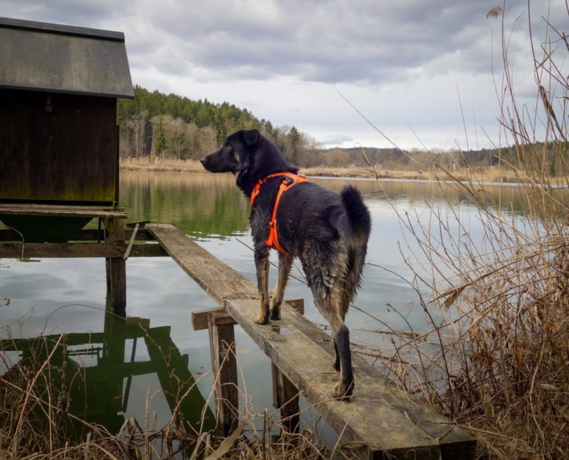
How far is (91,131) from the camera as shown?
7.52m

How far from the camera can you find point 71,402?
4.36m

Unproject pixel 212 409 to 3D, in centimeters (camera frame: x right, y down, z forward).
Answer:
(-71, 177, 462)

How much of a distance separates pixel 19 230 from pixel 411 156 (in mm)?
6320

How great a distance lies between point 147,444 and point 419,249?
9.07 m

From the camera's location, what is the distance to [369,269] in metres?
9.70

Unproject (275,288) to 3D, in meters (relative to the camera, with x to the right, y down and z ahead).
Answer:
(-0.07, 0.45, 3.59)

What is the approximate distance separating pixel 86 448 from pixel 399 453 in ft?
5.03

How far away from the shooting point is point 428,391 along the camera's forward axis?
3287mm

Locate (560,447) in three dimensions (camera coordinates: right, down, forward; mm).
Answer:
(1483, 1170, 2516)

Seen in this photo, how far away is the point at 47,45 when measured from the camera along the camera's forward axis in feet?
24.9

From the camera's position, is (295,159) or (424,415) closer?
(424,415)

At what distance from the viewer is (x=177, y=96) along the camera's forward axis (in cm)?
7844

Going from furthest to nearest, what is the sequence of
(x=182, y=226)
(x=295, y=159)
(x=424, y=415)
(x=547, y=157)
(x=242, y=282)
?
(x=295, y=159) > (x=182, y=226) > (x=242, y=282) > (x=547, y=157) > (x=424, y=415)

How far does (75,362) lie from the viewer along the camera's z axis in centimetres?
558

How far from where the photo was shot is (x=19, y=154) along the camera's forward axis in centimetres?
721

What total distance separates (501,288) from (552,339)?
59 centimetres

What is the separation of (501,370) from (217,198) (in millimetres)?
19126

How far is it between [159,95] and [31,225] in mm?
73104

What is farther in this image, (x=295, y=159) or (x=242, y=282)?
(x=295, y=159)

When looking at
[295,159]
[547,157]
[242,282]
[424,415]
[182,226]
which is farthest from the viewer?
[295,159]

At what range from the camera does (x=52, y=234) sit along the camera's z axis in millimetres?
7363
